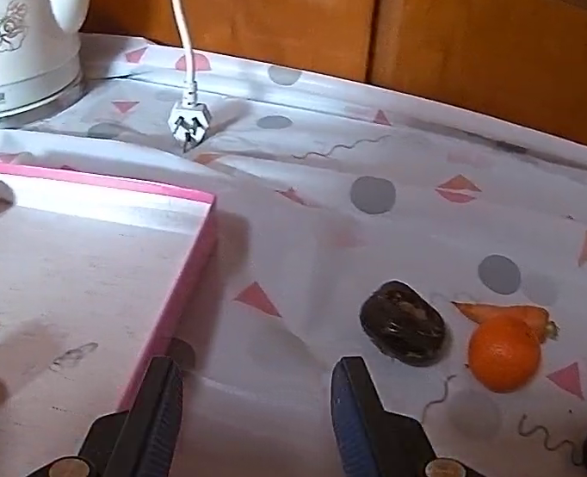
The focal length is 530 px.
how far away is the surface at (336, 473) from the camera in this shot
207 mm
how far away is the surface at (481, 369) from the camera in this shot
247 mm
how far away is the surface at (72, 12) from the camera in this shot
411 mm
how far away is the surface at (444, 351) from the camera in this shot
273 mm
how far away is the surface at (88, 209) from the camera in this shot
320 mm
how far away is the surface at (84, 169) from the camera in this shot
357 mm
